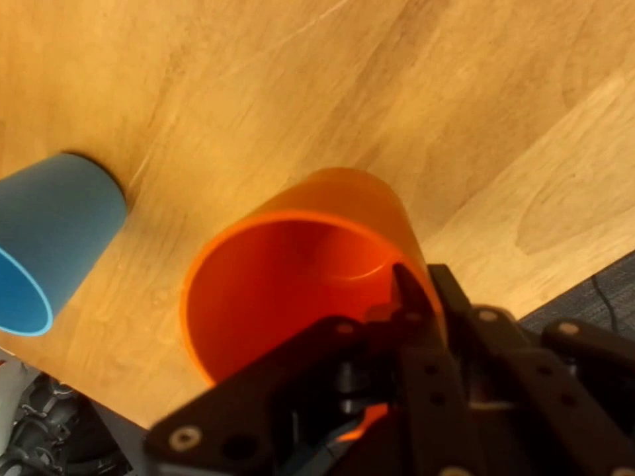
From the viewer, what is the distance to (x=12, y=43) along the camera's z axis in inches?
9.93

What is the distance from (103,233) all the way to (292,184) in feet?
0.37

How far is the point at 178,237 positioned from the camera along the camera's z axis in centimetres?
30.5

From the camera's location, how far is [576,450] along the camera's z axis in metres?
0.07

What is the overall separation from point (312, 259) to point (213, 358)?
82 millimetres

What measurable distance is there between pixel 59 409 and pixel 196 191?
1761 mm

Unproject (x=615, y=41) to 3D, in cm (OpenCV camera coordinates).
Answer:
(10.6, -7.0, 17.0)

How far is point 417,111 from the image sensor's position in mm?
208

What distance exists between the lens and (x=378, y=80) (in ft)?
0.67

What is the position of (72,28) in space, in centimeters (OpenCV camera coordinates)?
(-11.7, -10.0, 23.5)

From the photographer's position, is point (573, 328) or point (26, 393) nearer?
point (573, 328)

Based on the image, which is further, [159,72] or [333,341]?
[159,72]

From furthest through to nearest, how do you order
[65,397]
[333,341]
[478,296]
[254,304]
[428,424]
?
[65,397] > [478,296] > [254,304] > [333,341] > [428,424]

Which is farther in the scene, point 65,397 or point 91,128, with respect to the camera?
point 65,397

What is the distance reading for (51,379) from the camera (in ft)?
5.20

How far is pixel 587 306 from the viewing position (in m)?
1.13

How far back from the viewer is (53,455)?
5.770 feet

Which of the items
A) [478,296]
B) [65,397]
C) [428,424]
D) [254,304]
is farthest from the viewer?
[65,397]

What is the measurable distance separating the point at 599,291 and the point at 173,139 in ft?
3.65

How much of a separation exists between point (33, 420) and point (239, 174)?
5.947 feet

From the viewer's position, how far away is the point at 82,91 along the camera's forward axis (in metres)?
0.26

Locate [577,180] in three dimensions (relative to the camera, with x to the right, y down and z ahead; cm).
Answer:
(11.1, -2.5, 20.5)

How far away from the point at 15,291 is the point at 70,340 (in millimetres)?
174
